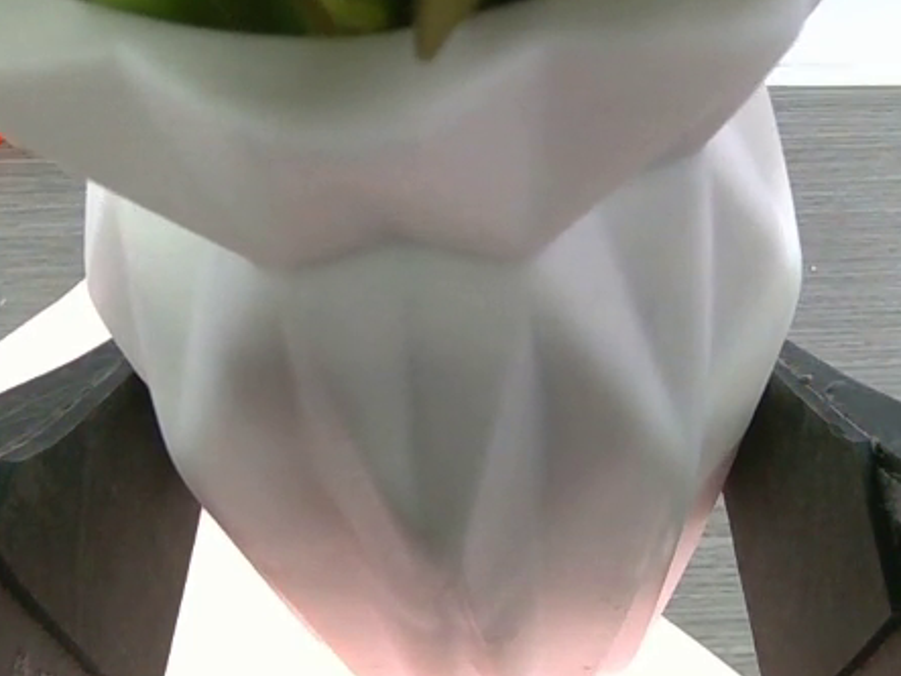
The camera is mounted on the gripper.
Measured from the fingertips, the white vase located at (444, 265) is 0.080 meters away.
